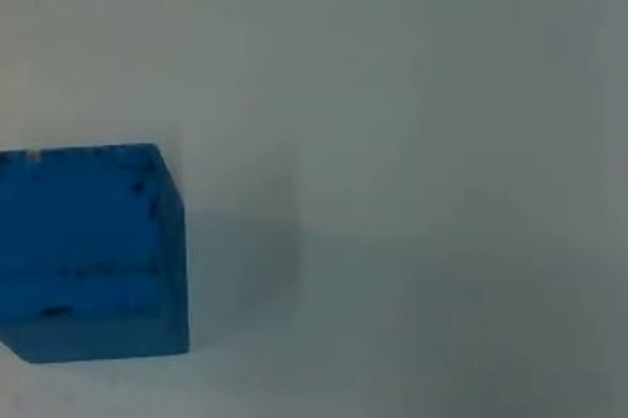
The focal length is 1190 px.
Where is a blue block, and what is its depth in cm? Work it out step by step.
Pixel: (79, 222)
Opposite edges: (75, 147), (85, 357)
Apparent span = √((85 − 75)² + (357 − 147)²) = 210 px
Actual span ≈ 6.3 cm
Distance from the camera = focal length × actual span ÷ apparent span = 1190 × 6.3 ÷ 210 = 35.7 cm
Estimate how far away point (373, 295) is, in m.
0.374
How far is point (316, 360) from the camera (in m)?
0.369
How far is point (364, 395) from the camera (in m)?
0.365
